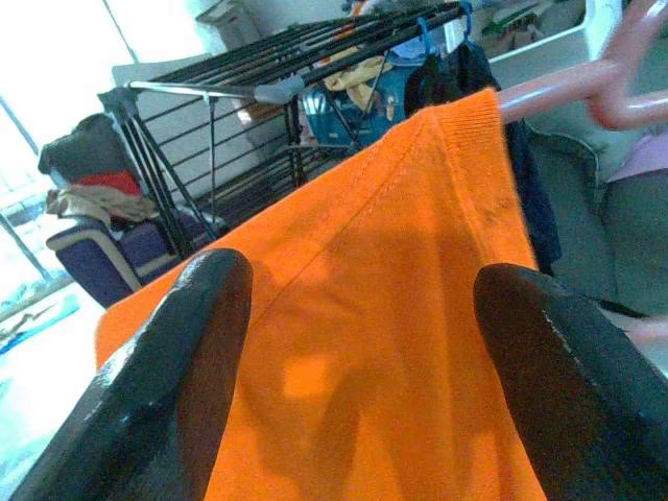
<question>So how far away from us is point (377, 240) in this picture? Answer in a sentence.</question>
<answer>Point (377, 240) sits 0.112 m from the camera.</answer>
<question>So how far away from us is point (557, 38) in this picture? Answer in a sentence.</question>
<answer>Point (557, 38) sits 1.065 m from the camera.</answer>
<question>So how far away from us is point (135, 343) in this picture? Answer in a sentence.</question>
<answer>Point (135, 343) sits 0.065 m from the camera.</answer>
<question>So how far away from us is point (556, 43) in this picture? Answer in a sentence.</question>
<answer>Point (556, 43) sits 1.079 m from the camera.</answer>
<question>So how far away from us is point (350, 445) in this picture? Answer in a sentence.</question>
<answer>Point (350, 445) sits 0.119 m from the camera.</answer>
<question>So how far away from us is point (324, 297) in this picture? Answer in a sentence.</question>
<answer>Point (324, 297) sits 0.115 m from the camera.</answer>
